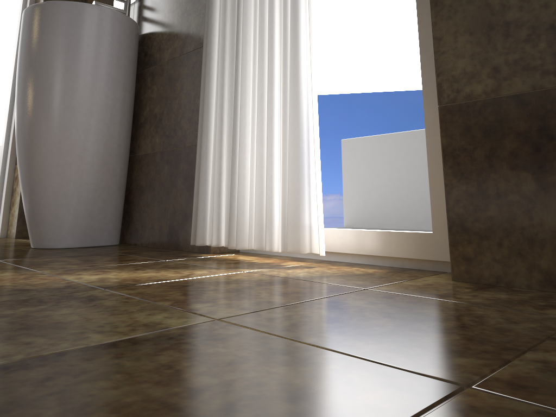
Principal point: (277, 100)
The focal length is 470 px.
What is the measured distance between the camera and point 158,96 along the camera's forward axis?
1.87m

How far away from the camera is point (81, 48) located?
1.74 meters

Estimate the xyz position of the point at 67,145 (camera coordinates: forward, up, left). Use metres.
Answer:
(1.68, -0.16, 0.75)

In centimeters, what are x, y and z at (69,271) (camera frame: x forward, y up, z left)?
(108, -39, 48)

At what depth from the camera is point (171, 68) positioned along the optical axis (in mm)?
1839

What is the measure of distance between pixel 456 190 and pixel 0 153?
2.39m

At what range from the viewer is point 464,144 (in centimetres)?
96

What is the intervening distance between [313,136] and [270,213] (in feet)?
0.78

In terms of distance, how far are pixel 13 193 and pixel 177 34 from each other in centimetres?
128

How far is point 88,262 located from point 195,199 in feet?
1.18

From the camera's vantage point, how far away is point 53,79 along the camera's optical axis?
5.57 feet

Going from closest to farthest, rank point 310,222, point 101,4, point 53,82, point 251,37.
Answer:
point 310,222, point 251,37, point 53,82, point 101,4

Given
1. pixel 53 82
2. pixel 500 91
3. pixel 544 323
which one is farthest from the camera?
pixel 53 82

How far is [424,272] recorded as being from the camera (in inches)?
41.4

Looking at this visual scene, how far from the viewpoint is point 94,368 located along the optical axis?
1.39 ft

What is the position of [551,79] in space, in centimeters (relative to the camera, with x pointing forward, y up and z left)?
(86, 4, -50)

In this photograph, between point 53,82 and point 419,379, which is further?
point 53,82

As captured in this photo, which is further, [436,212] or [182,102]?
[182,102]

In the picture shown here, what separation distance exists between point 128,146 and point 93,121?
211 mm

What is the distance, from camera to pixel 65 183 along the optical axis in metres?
1.68

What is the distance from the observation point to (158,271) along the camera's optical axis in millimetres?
1075

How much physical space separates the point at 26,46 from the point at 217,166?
3.00ft

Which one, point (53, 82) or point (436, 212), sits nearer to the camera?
point (436, 212)
